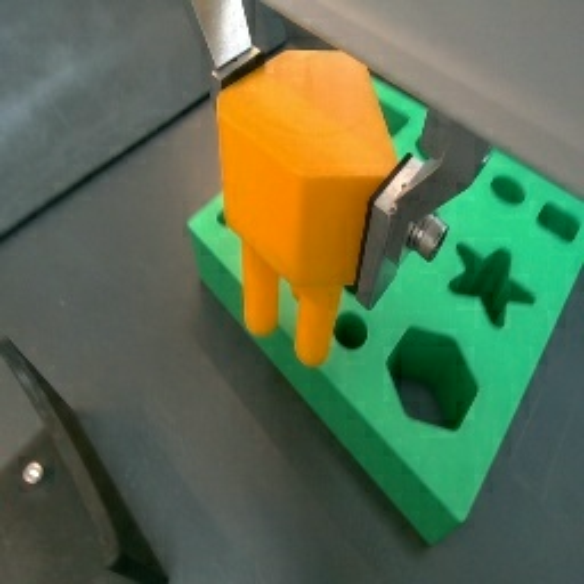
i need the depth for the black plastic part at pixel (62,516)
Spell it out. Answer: twenty-two centimetres
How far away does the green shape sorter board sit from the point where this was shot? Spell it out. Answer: twenty-six centimetres
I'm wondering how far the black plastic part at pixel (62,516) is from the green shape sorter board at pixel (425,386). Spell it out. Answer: twenty-five centimetres
